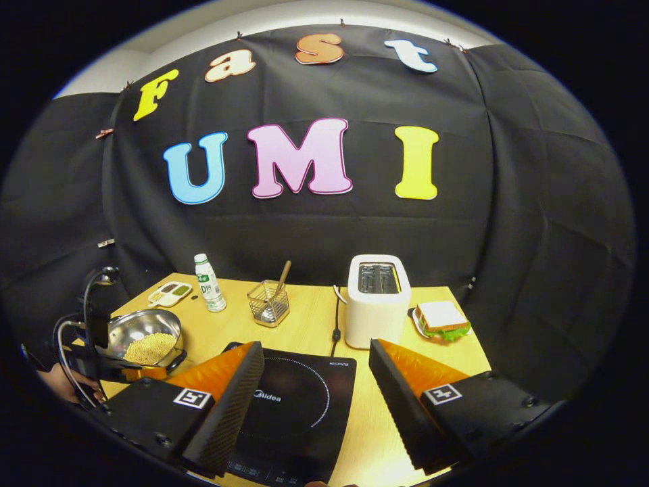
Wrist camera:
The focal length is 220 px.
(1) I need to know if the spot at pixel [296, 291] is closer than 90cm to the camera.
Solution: yes
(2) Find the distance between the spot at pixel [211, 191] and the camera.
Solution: approx. 78.0cm
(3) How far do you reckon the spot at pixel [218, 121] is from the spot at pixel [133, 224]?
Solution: approx. 68.8cm
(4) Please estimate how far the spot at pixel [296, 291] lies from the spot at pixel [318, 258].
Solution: approx. 19.3cm
